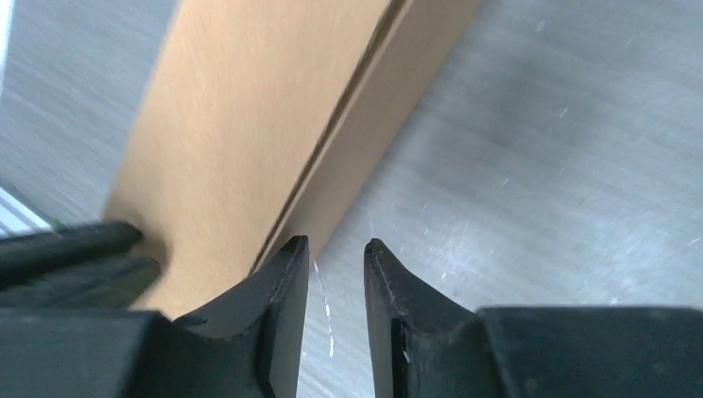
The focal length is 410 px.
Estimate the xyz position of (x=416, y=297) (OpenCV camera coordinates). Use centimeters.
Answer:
(1.4, 2.1, 8.9)

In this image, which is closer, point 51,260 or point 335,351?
point 51,260

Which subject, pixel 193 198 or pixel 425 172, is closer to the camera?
pixel 193 198

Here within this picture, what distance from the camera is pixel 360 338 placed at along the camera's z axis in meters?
0.324

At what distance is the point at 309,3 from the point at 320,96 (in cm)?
2.3

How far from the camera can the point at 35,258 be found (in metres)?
0.112

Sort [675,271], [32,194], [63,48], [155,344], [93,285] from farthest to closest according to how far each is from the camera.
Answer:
[32,194], [63,48], [675,271], [93,285], [155,344]

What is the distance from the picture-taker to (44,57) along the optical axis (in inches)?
15.94

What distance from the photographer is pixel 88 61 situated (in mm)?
384

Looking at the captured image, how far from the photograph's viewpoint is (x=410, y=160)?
0.288 m

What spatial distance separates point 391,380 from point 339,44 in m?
0.076

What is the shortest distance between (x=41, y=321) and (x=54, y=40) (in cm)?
48.4

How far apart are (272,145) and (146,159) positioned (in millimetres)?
50

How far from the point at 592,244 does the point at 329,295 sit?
189mm

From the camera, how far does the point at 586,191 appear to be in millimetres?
252

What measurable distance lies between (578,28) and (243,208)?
229mm

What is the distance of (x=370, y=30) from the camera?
98 mm

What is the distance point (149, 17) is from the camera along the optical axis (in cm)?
35.0

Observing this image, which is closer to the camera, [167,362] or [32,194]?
[167,362]

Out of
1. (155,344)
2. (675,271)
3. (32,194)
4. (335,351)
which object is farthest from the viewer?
(32,194)

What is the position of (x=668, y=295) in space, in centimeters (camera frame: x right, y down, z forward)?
(18.9, 5.8, 24.5)

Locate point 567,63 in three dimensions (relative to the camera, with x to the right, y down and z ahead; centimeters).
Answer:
(12.9, -8.1, 24.5)

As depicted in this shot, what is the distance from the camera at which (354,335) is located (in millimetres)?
325
